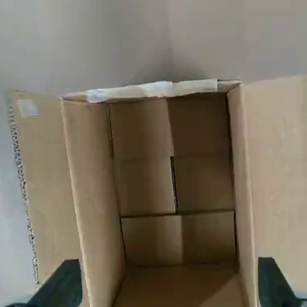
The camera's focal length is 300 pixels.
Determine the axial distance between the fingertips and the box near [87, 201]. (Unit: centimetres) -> That'd be 27.3 centimetres.
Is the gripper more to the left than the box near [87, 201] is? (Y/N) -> N
